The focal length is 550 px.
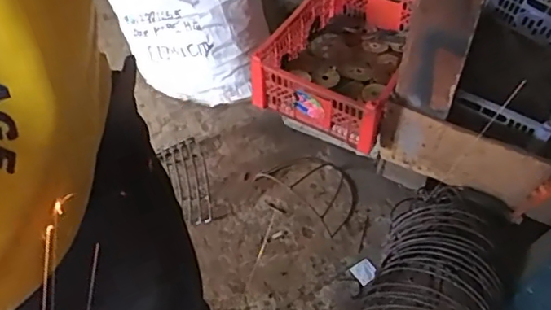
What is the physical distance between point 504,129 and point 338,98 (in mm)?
379

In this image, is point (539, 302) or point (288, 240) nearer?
point (539, 302)

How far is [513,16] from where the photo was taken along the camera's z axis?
146.3 centimetres

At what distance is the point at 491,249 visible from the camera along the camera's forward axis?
1.125 m

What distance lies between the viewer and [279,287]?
1216 mm

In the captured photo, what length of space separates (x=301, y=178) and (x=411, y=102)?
36.1 cm

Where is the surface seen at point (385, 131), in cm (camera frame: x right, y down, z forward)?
(25.8, -5.4, 127.2)

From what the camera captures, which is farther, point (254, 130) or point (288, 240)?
point (254, 130)

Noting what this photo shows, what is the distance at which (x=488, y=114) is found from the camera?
3.936ft

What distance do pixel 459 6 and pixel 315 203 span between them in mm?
602

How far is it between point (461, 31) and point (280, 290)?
2.155ft

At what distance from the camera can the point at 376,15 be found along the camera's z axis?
1.489 meters

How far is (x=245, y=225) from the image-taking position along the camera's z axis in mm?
1315

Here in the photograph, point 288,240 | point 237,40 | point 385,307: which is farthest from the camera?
point 237,40

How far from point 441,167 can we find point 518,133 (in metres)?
0.185

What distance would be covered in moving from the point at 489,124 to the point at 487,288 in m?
0.362

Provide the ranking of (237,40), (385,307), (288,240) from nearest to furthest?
(385,307)
(288,240)
(237,40)

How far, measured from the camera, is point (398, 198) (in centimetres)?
138.9

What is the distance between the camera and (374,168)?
4.687ft

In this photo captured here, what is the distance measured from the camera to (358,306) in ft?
3.869

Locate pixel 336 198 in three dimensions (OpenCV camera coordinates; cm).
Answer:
(15.5, 10.9, 136.5)

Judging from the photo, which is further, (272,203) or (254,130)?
(254,130)

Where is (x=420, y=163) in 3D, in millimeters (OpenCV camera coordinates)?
(344, 22, 1272)
